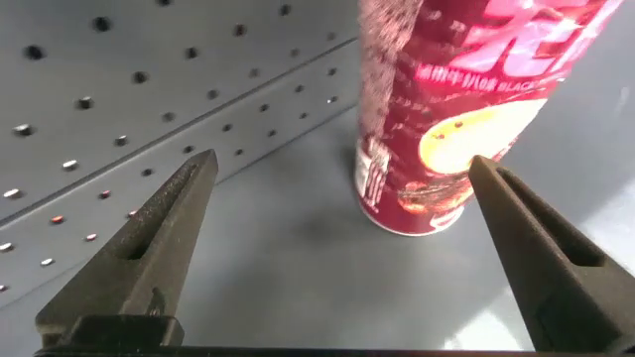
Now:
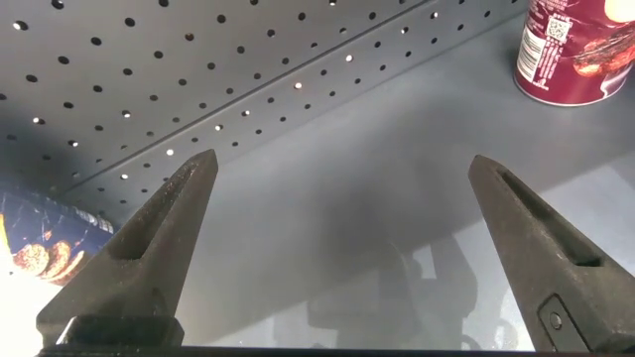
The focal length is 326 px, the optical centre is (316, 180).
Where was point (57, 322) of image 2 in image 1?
on the gripper
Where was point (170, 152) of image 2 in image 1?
out of view
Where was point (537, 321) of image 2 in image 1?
on the gripper
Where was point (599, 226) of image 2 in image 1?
out of view
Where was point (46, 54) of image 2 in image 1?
out of view
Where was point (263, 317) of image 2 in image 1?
out of view
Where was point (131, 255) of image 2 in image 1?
on the gripper
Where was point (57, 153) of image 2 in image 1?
out of view
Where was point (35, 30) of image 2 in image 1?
out of view
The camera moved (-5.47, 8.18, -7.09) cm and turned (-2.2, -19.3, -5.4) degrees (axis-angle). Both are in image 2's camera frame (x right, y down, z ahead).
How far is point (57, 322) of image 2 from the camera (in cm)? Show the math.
Same point in image 1: it moves with the camera, so can't triangulate
Depth ≈ 6.2 cm
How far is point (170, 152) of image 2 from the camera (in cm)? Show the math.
Same point in image 1: out of view, so can't triangulate
Depth ≈ 28.0 cm
